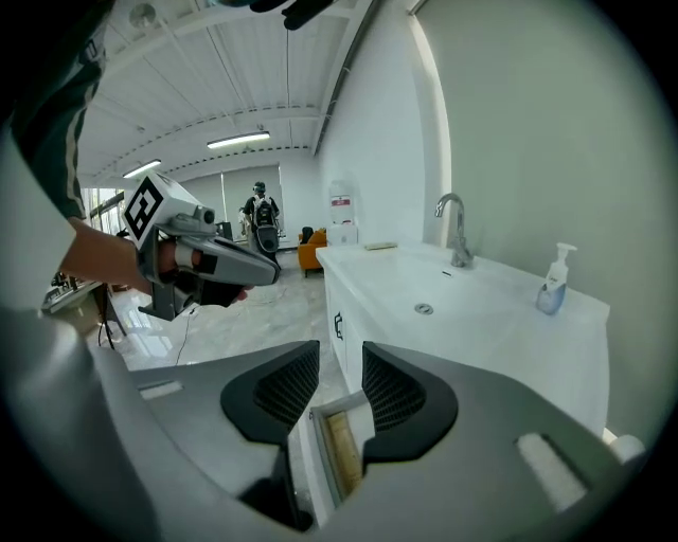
Query: So how far away from us is the surface at (425, 202) in this picture in cm? Roughly is fine. Return JSON.
Result: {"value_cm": 71}
Query: What's the depth to the surface at (237, 308) in cm? Roughly is fine. Return JSON.
Result: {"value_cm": 172}
Query: Is the surface at (345, 221) nearer the camera than the surface at (290, 358), or is it the reverse? Return JSON.
Result: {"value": "surface at (290, 358)"}
Query: Where along the depth axis is the surface at (406, 264), counting from the camera in cm? Roughly is fine. Return JSON.
Result: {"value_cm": 70}
Query: What's the range from the camera to the surface at (394, 281) in cm? Roughly is fine. Return JSON.
Result: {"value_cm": 67}
Query: Guess how far the surface at (210, 226) is from the lens. (in cm) Roughly is fine. Return JSON.
Result: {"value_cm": 17}
